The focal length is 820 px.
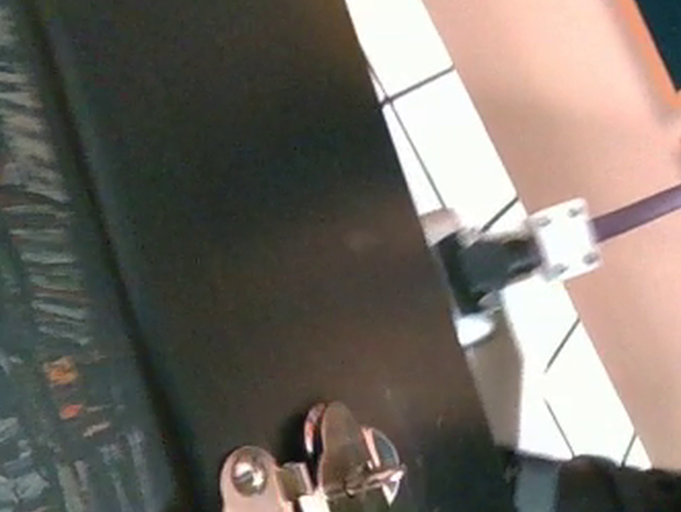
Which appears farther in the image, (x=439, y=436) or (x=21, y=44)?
(x=439, y=436)

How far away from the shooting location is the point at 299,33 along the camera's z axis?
147 millimetres

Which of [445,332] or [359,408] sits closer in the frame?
[359,408]

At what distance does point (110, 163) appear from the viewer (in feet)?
0.327

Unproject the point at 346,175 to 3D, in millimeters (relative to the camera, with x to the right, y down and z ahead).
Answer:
(1, -14, 143)

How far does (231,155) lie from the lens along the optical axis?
0.390ft

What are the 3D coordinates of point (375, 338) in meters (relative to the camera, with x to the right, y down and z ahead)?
(0.006, 0.014, 0.134)

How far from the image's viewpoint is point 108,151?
100 millimetres

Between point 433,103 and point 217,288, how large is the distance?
43.7 cm

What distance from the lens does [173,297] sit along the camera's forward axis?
0.100 m

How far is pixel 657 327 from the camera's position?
60.1 centimetres

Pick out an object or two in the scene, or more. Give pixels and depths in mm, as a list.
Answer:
- small silver latch (305, 504): 105 mm

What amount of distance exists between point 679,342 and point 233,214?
560 millimetres

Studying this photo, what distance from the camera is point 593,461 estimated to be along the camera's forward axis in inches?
8.97

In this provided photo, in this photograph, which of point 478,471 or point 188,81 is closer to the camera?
point 188,81

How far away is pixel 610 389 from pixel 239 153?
52.0cm

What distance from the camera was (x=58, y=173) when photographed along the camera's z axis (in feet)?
0.323
